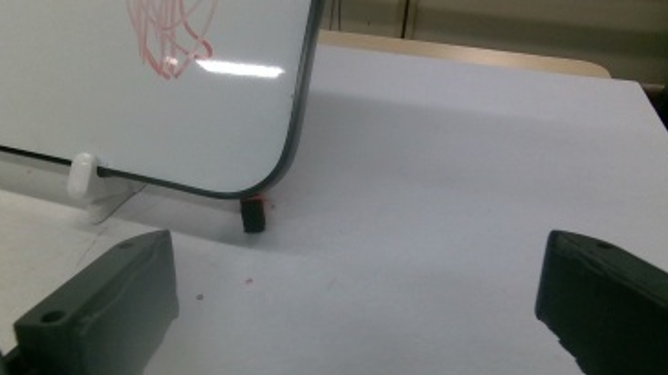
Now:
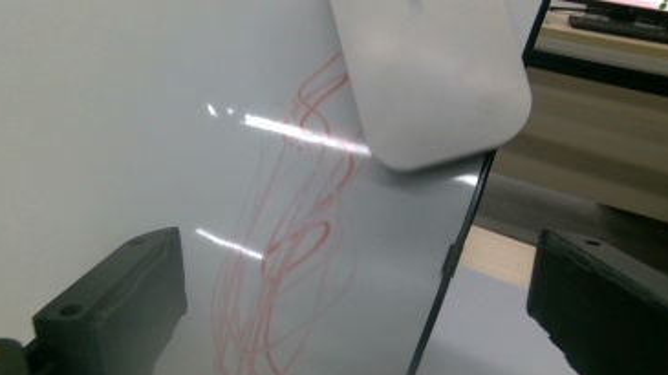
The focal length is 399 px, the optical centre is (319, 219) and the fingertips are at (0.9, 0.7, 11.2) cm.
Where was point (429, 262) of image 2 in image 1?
out of view
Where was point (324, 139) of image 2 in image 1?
out of view
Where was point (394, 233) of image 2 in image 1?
out of view
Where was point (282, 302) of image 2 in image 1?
out of view
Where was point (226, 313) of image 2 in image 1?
[141, 1]
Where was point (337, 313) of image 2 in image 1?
out of view
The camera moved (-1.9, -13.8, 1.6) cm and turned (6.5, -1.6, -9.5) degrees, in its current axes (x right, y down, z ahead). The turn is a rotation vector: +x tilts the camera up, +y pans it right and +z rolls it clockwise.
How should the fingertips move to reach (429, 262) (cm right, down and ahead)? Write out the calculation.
In image 1: out of view, so can't triangulate
Estimated depth ~ 16.5 cm
Right of the camera = (x - centre x) * depth / focal length = (429 - 319) * 16.5 / 399 = 4.5 cm
Down from the camera = (y - centre y) * depth / focal length = (262 - 219) * 16.5 / 399 = 1.8 cm
Offset = (right, down, depth) - fingertips = (4.5, 1.8, 16.5) - (0.9, 0.7, 11.2) = (3.6, 1.1, 5.3) cm
Would the fingertips close on that exact spot? no
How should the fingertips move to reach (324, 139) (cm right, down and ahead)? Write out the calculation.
In image 1: out of view, so can't triangulate
Estimated depth ~ 18.0 cm
Right of the camera = (x - centre x) * depth / focal length = (324 - 319) * 18.0 / 399 = 0.2 cm
Down from the camera = (y - centre y) * depth / focal length = (139 - 219) * 18.0 / 399 = -3.6 cm
Offset = (right, down, depth) - fingertips = (0.2, -3.6, 18.0) - (0.9, 0.7, 11.2) = (-0.7, -4.3, 6.8) cm
Would the fingertips close on that exact spot? no
